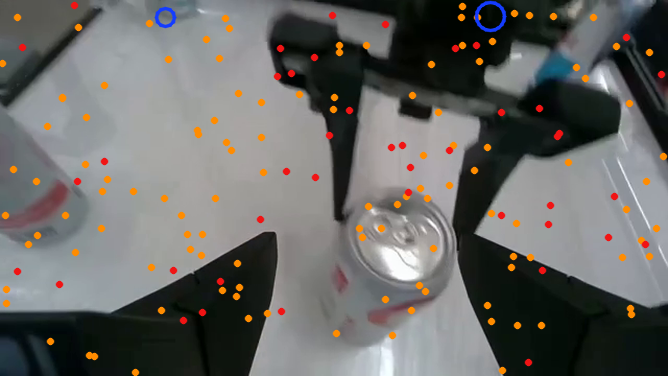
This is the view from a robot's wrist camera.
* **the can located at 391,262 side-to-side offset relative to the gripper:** 0.5 in to the right
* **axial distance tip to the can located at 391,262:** 1.4 in
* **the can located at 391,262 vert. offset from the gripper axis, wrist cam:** 1.1 in down
